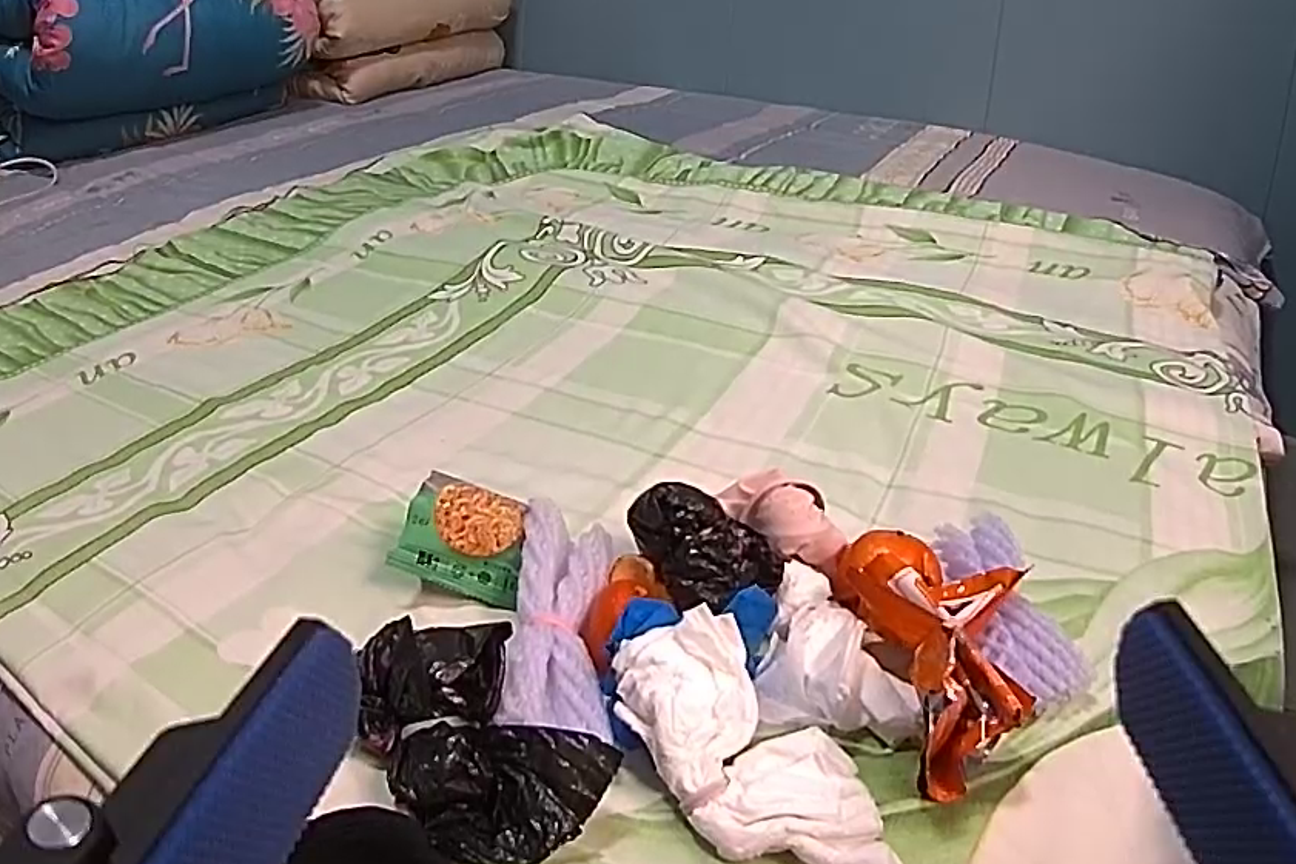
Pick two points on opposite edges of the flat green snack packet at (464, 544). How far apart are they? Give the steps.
Real size: about 5.5 cm
Edge pixels: (448, 589), (485, 489)
Size in the image = sqrt((485 - 448)^2 + (589 - 489)^2) = 107 px
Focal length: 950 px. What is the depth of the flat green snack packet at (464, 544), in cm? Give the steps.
Distance = focal length * real size / size in the image = 950 * 5.5 / 107 = 48.8 cm
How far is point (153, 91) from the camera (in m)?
1.362
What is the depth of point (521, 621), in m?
0.415
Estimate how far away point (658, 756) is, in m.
0.348
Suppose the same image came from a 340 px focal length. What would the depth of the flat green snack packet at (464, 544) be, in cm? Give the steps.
Distance = focal length * real size / size in the image = 340 * 5.5 / 107 = 17.5 cm
